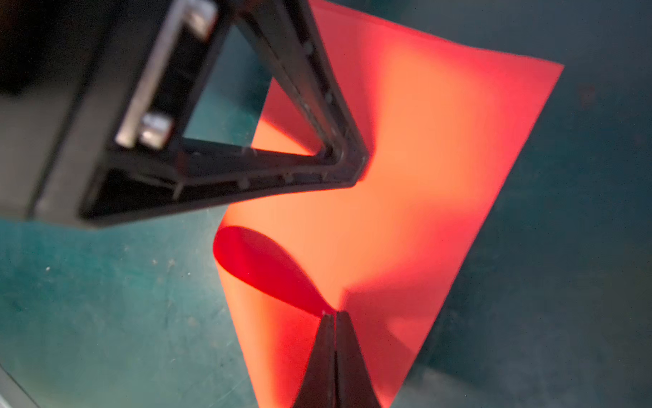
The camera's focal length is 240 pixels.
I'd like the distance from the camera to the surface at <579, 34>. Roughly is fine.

about 74 millimetres

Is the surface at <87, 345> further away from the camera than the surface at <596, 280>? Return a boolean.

true

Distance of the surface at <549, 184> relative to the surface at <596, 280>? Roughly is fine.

about 33 millimetres

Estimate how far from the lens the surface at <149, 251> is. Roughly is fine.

about 135 millimetres

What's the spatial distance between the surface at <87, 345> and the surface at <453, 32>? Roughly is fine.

about 253 millimetres

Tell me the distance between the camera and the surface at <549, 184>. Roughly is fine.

about 81 millimetres

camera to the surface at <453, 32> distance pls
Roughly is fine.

about 84 millimetres

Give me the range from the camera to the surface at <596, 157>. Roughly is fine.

about 77 millimetres

